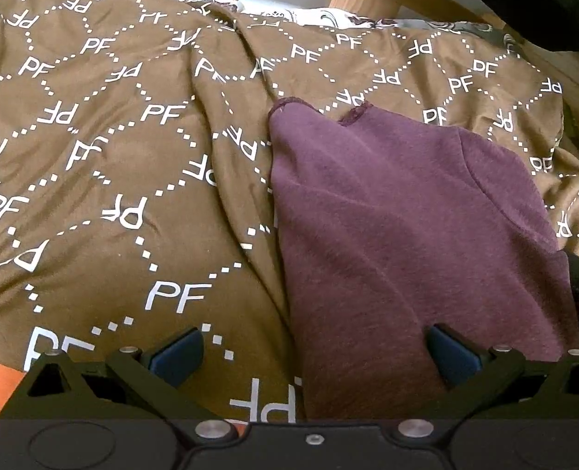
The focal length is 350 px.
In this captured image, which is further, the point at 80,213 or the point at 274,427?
the point at 80,213

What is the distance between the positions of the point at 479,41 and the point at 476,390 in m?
0.459

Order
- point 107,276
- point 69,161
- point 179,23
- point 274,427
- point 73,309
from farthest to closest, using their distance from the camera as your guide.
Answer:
point 179,23 → point 69,161 → point 107,276 → point 73,309 → point 274,427

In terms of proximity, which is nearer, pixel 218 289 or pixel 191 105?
pixel 218 289

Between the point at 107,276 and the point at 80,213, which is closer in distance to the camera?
the point at 107,276

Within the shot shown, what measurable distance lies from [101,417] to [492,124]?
15.89 inches

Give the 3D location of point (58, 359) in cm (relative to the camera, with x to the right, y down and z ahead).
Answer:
(-6.9, 3.6, 8.1)

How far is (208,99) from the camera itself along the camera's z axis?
0.825 feet

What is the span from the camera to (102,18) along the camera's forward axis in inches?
11.15

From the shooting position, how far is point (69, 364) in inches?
3.10

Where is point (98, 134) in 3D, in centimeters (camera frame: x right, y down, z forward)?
(-14.5, -7.6, 22.5)

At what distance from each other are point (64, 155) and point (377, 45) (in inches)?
13.83

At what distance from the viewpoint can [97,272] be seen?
0.160 meters

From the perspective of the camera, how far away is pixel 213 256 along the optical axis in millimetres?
196

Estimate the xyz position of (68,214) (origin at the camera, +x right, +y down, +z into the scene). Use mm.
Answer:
(-136, -13, 180)

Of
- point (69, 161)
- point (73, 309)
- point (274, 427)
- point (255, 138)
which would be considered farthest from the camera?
point (255, 138)

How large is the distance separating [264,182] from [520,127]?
0.307 meters

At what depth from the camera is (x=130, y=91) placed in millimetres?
257

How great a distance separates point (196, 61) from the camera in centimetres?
26.8

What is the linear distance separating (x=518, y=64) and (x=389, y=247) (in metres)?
0.376

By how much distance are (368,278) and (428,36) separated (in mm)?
357

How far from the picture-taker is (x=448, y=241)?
18.9cm

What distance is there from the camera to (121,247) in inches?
7.03
